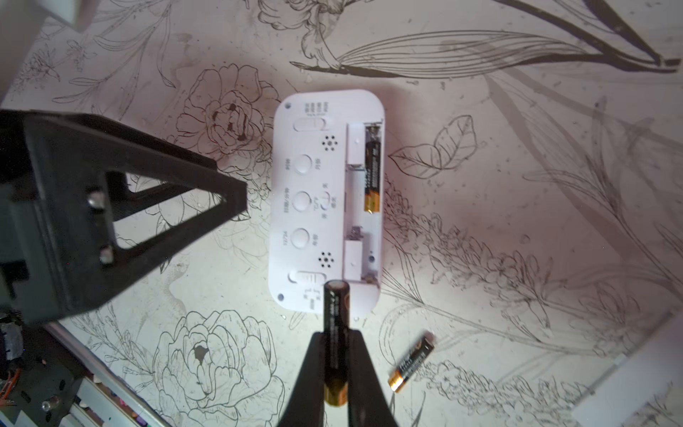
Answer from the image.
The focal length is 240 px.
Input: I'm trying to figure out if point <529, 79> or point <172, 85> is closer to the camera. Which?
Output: point <529, 79>
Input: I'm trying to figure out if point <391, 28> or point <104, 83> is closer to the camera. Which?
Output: point <391, 28>
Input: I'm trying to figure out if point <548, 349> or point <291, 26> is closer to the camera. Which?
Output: point <548, 349>
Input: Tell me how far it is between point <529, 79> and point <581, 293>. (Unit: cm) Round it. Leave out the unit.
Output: 15
